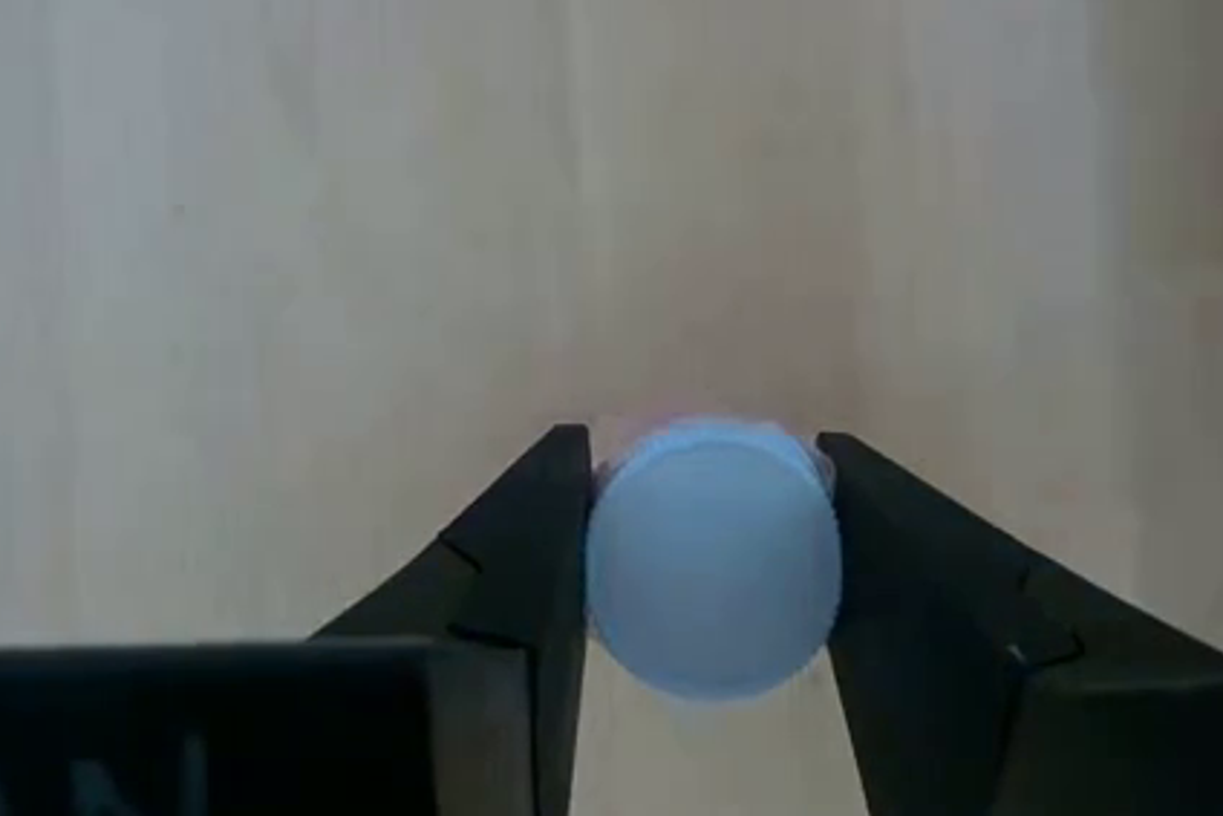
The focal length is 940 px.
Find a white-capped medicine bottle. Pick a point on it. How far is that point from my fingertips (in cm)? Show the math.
Where the fingertips would meet: at (717, 482), depth: about 11.0 cm
White-capped medicine bottle: at (708, 557), depth: about 9.1 cm
Forward = object depth - fingertip depth = 9.1 - 11.0 = -1.9 cm
Right of the fingertips: about -0.3 cm
Down from the fingertips: about 0.4 cm
Total distance = sqrt(forward^2 + right^2 + down^2) = sqrt((-1.9)^2 + (-0.3)^2 + 0.4^2) = 2.0 cm
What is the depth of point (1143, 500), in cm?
16.2
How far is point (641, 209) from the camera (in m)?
0.16
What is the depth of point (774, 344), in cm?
16.4
